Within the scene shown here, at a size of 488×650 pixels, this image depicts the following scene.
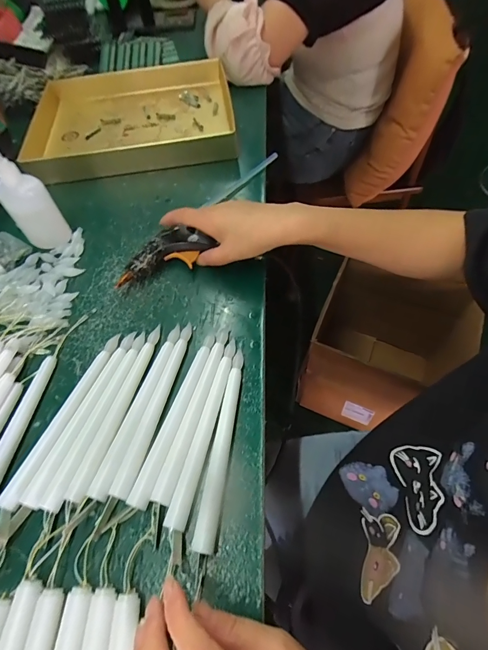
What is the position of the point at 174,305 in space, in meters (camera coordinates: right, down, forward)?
(-0.078, -0.022, 0.395)

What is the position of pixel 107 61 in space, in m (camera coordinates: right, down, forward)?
(-0.278, -0.537, 0.723)

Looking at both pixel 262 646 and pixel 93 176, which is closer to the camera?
pixel 262 646

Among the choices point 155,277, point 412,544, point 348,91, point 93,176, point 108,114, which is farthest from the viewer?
point 348,91

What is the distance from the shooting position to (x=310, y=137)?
0.92 meters

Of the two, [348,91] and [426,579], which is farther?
[348,91]

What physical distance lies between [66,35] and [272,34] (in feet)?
1.29

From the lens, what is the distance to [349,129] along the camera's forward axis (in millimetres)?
904

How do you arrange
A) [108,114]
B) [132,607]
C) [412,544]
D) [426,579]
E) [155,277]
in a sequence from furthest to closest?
[108,114], [155,277], [412,544], [426,579], [132,607]

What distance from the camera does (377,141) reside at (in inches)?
34.50

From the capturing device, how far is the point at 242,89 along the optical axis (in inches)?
24.45

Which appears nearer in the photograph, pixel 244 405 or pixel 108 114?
pixel 244 405

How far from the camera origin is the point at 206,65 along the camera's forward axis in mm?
614

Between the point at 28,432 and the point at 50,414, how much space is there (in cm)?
2.4

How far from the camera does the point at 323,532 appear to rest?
53.7cm

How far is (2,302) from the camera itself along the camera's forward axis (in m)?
0.39

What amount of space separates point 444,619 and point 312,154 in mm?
963

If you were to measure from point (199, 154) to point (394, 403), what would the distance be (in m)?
0.67

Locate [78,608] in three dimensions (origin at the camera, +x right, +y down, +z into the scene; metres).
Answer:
(-0.114, 0.196, 0.245)

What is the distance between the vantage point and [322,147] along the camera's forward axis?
3.068ft

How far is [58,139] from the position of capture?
0.58 metres

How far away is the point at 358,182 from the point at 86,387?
896mm

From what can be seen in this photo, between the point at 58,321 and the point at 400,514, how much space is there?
409 millimetres
